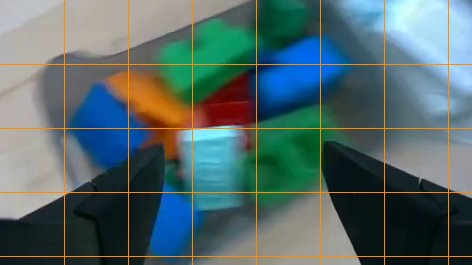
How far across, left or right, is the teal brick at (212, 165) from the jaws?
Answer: 1.1 cm left
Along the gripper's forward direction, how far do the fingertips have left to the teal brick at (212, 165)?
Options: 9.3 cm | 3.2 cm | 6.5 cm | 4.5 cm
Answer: 6.5 cm
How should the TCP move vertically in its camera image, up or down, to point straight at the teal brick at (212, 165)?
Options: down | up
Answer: down
